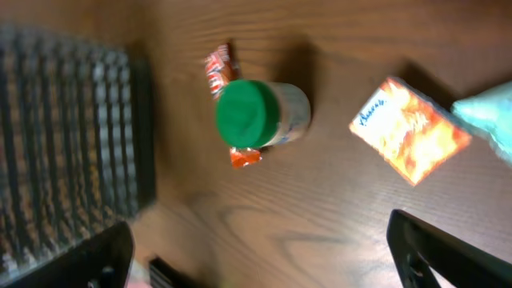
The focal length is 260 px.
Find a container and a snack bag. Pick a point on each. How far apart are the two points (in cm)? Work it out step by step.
Container: at (264, 110), depth ≈ 22.8 cm
Snack bag: at (406, 127), depth ≈ 19.7 cm
Gap in the image plane ≈ 10.8 cm
Depth gap = 22.8 - 19.7 = 3.1 cm
Total distance = √(gap in the image plane² + depth gap²) = √(10.8² + 3.1²) = 11.2 cm
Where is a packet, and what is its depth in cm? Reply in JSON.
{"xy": [484, 110], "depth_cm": 16.8}
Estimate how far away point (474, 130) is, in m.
0.18
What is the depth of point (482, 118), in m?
0.17
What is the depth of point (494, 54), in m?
0.18
